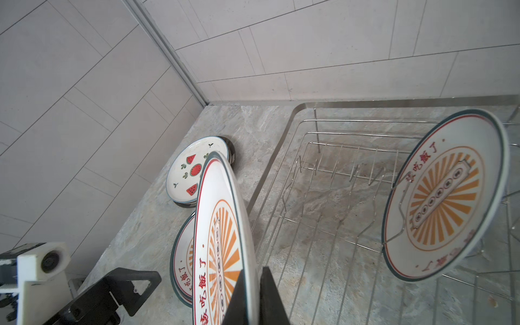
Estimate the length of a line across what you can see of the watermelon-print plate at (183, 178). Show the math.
Actual size: about 21.1 cm
Opposite edges: (171, 198), (224, 137)
Size in pixels = sqrt((224 - 171)^2 + (198 - 137)^2) = 81 px
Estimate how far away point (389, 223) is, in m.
0.27
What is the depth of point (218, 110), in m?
0.69
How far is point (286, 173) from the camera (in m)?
0.42
